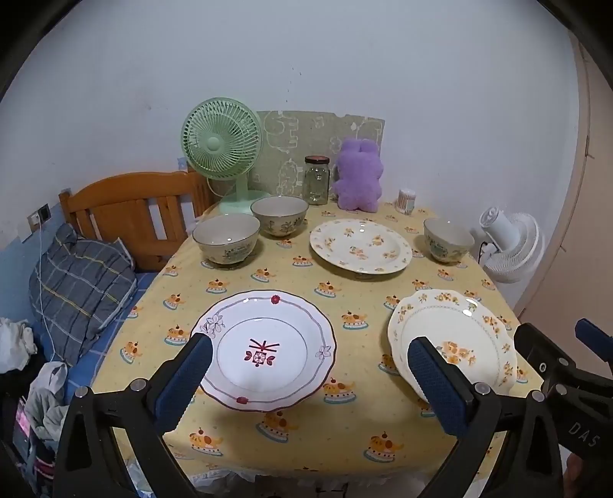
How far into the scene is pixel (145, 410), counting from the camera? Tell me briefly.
The estimated depth of pixel (145, 410) from the camera is 0.050 m.
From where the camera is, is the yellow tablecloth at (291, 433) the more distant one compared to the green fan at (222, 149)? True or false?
False
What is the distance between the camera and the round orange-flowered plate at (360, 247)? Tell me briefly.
The distance from the camera to the round orange-flowered plate at (360, 247) is 0.494 m.
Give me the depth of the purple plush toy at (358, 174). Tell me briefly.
The purple plush toy at (358, 174) lies at roughly 0.614 m from the camera.
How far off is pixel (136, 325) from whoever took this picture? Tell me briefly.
The camera is separated from pixel (136, 325) by 0.291 m.
